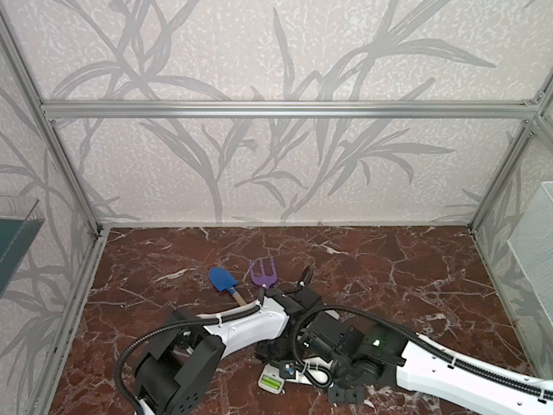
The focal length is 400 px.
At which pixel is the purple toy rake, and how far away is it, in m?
(263, 279), 1.118 m
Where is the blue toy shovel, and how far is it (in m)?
(222, 280), 1.111 m
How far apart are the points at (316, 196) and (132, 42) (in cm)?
62.9
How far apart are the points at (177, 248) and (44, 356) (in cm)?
44.7
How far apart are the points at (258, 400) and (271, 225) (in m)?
0.565
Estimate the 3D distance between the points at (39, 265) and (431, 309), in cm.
102.0
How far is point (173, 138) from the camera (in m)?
1.057
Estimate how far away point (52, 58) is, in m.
0.892
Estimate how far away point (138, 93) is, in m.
0.962
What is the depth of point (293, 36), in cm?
86.6
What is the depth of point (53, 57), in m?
0.891
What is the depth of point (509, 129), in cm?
104.2
